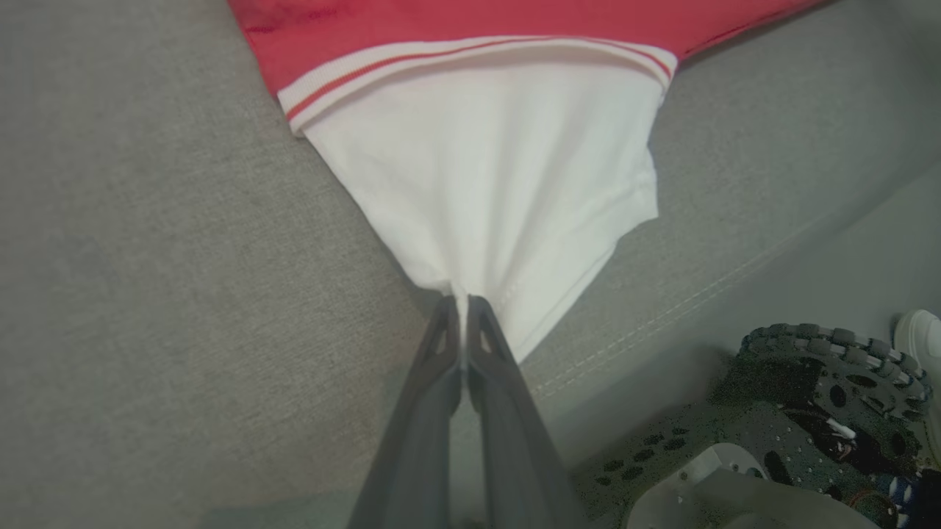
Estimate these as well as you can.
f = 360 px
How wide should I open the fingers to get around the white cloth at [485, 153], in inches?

4.4 inches.

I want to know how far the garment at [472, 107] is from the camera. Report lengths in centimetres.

14.5 centimetres.

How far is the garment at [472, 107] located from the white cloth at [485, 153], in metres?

0.021 metres.

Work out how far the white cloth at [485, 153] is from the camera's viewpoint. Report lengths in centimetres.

14.1 centimetres.

